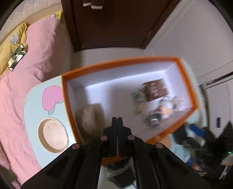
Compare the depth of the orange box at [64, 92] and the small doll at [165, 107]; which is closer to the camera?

The orange box.

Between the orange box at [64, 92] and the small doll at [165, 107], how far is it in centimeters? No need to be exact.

It's about 21 centimetres.

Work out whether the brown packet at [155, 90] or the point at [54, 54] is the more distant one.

Looks like the point at [54, 54].

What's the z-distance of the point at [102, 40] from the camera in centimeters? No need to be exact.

74 centimetres.

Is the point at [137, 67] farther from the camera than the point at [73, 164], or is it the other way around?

The point at [137, 67] is further away.

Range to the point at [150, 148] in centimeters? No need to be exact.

That's 6 centimetres.

